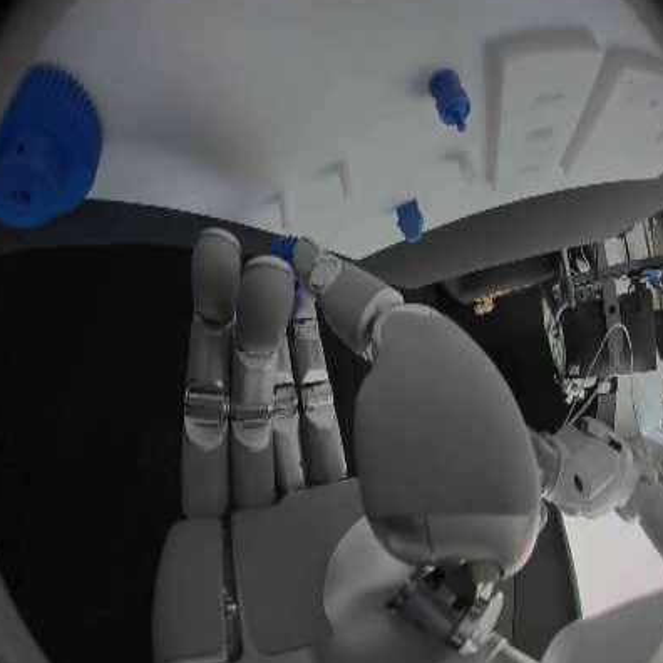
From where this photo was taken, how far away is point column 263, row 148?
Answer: Its depth is about 9.3 cm.
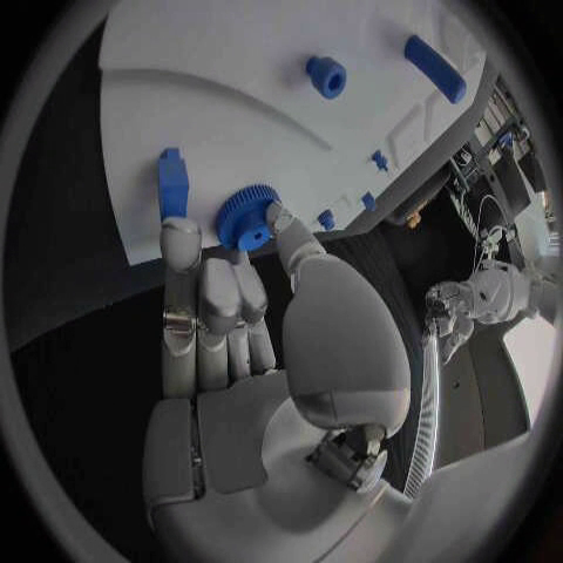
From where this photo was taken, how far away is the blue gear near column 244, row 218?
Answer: Its depth is about 11.5 cm.
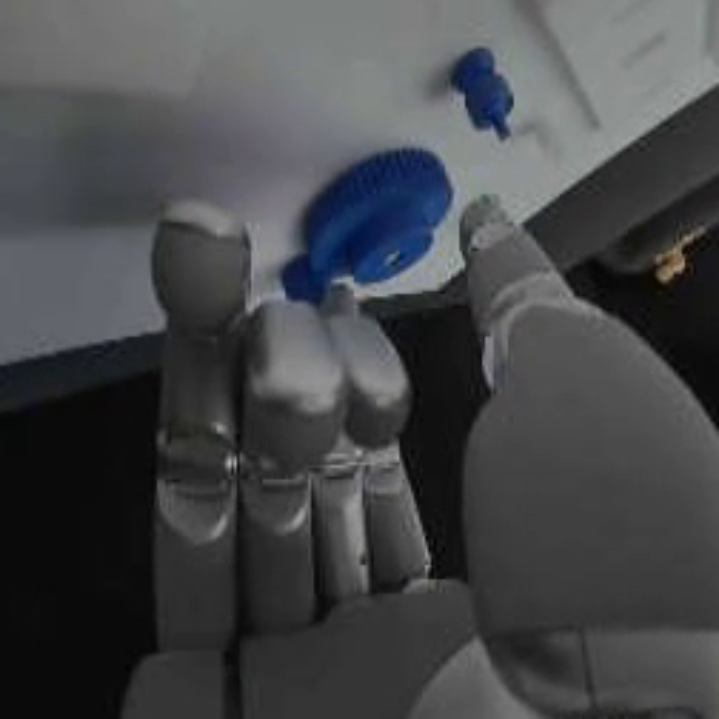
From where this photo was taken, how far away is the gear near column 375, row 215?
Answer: Its depth is about 13.0 cm.
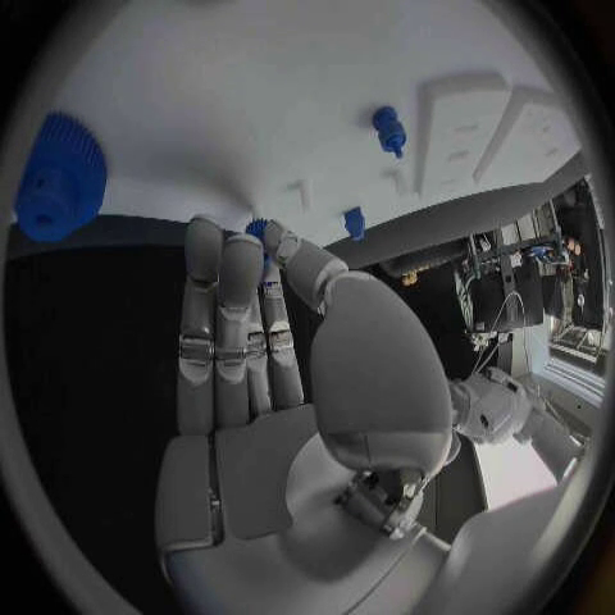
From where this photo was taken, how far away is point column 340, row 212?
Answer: Its depth is about 16.5 cm.
